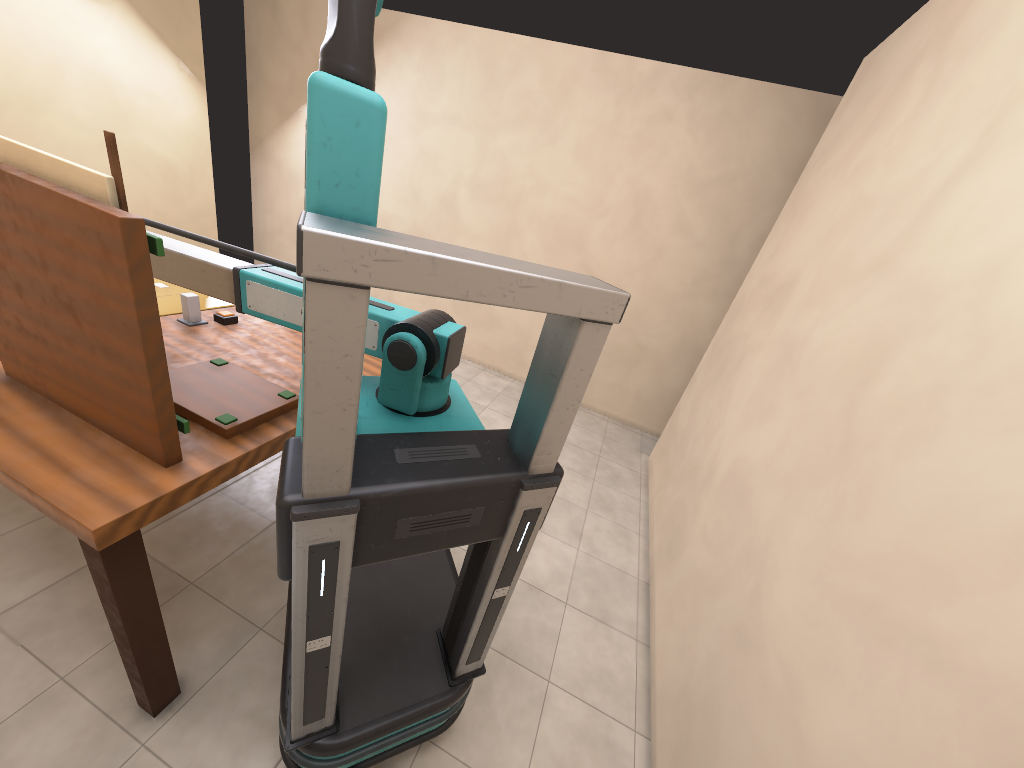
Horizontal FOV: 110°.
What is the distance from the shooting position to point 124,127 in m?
2.568

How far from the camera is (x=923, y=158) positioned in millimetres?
976

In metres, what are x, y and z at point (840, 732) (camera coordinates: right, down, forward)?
(0.547, 0.581, 0.599)

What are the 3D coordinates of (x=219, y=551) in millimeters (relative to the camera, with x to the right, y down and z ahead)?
(-1060, 607, 1302)

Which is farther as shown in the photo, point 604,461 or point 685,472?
point 604,461

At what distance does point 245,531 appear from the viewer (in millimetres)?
1392

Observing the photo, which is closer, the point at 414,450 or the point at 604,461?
the point at 414,450

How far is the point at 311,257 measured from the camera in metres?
0.341

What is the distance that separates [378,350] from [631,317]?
2.447 m

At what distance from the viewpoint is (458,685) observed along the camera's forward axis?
911mm

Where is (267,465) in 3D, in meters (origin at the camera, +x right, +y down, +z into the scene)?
(-1.157, 0.386, 1.699)

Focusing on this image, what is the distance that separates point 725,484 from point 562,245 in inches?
82.45

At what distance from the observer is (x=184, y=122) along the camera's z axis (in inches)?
112.52

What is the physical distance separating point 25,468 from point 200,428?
0.239 meters

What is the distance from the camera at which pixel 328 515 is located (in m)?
0.486

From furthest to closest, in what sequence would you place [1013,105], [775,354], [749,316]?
[749,316], [775,354], [1013,105]

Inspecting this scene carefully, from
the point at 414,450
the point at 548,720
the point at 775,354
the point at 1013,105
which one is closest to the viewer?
the point at 414,450

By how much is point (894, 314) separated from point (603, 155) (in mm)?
2204

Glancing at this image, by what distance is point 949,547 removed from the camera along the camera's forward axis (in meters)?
0.551

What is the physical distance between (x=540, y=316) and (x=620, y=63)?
67.77 inches

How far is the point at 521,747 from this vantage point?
1.046m

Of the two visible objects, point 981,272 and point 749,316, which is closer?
point 981,272

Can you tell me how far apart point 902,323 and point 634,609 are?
137.0cm
